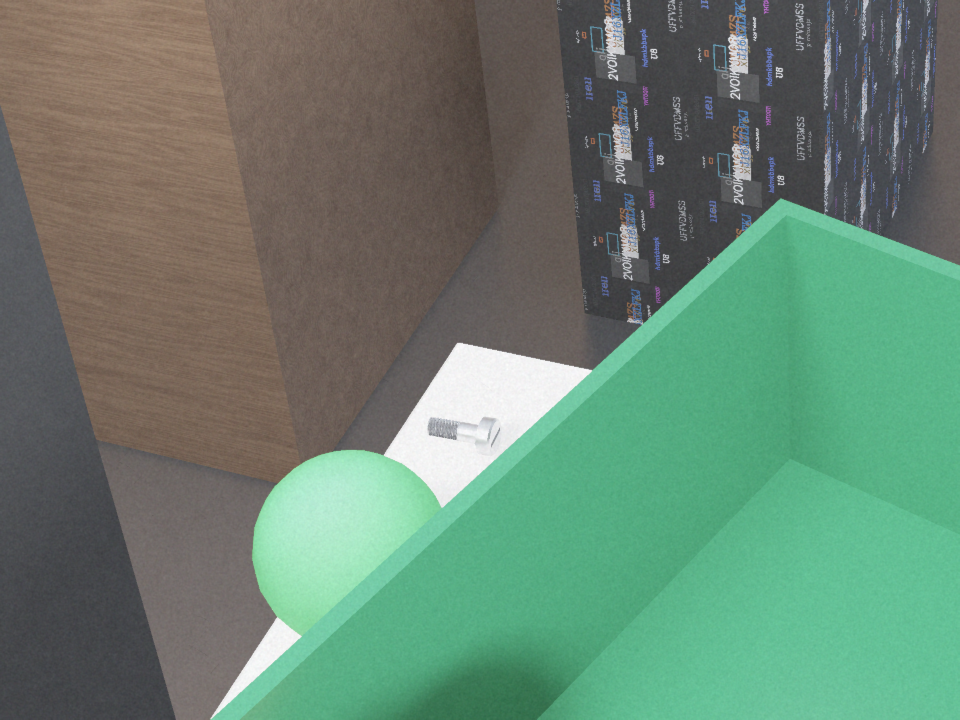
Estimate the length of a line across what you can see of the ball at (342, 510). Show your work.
Physical size ~ 6.5 cm
Opposite edges: (259, 587), (397, 461)
Size in pixels = sqrt((397 - 259)**2 + (587 - 461)**2) = 187 px
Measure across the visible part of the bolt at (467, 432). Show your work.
Physical size ~ 2.9 cm
Opposite edges: (427, 426), (500, 438)
Size in pixels = sqrt((500 - 427)**2 + (438 - 426)**2) = 74 px
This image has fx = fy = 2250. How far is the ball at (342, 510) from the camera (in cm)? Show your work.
Depth = focal length * physical size / size in pixels = 2250 * 6.5 / 187 = 78.2 cm
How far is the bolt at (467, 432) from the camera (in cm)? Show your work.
Depth = focal length * physical size / size in pixels = 2250 * 2.9 / 74 = 88.2 cm
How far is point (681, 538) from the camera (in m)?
0.814
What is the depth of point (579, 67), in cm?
218.3
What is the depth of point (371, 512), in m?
0.771
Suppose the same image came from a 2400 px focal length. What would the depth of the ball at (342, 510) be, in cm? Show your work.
Depth = focal length * physical size / size in pixels = 2400 * 6.5 / 187 = 83.4 cm
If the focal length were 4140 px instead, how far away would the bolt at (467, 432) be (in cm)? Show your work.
Depth = focal length * physical size / size in pixels = 4140 * 2.9 / 74 = 162.2 cm
